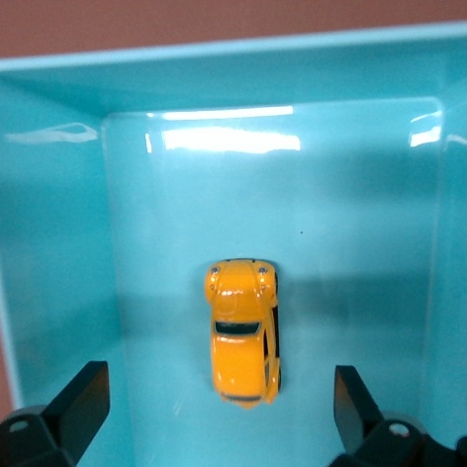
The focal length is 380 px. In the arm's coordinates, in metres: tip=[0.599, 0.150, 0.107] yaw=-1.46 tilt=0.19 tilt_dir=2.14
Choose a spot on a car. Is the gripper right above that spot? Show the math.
Car: at (243, 344)
Going straight down, the gripper lands at: (251, 319)
Gap right in the picture ≈ -0.004 m
Gap up in the picture ≈ -0.014 m
Picture right, in the arm's axes = (cos(yaw), sin(yaw)) = (cos(-1.46), sin(-1.46)) = (0.111, -0.994)
Picture up, in the arm's axes = (-sin(yaw), cos(yaw)) = (0.994, 0.111)
Move = gap right × picture right + gap up × picture up = -0.004 × (0.111, -0.994) + (-0.014) × (0.994, 0.111) = (-0.014, 0.002) m
New position = tip + move = (0.599, 0.150) + (-0.014, 0.002) = (0.585, 0.152) m
Distance to move = √((-0.014)² + 0.002²) = 0.014 m
Lined up (within 0.02 m)? 0.014 < 0.02, so yes
